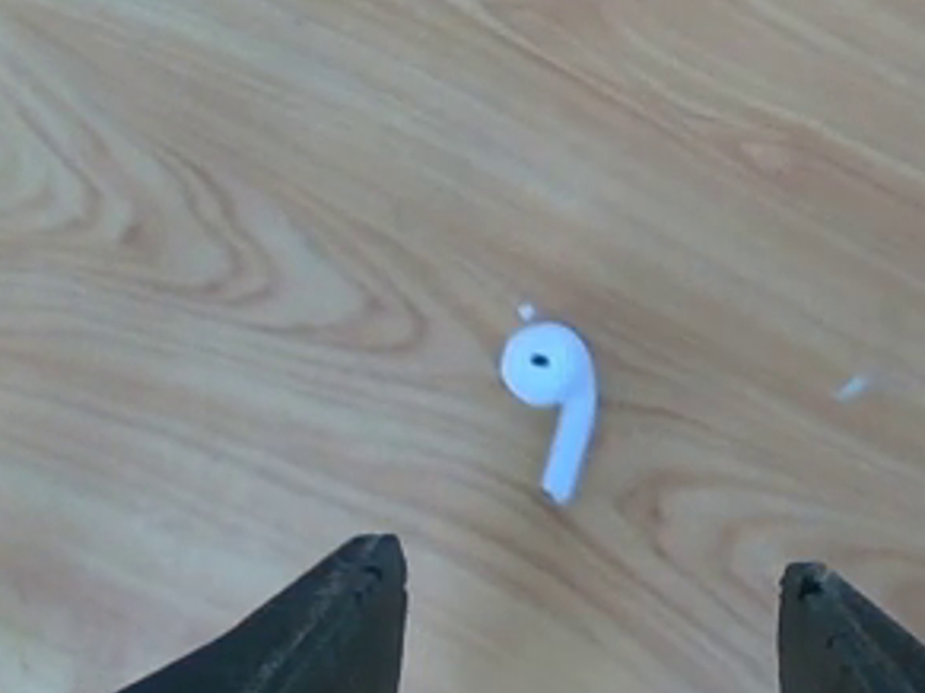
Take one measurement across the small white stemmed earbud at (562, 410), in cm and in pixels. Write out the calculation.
Actual size ≈ 2.7 cm
Edges: (531, 325), (581, 462)
Apparent size = √((581 - 531)² + (462 - 325)²) = 146 px
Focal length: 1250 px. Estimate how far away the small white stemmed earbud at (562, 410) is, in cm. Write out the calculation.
Distance = focal length × actual size / apparent size = 1250 × 2.7 / 146 = 23.1 cm
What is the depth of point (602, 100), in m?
0.24
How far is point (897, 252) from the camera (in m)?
0.24
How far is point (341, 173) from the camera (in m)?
0.23
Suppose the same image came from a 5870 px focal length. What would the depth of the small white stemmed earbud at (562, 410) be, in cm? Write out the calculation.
Distance = focal length × actual size / apparent size = 5870 × 2.7 / 146 = 108.6 cm
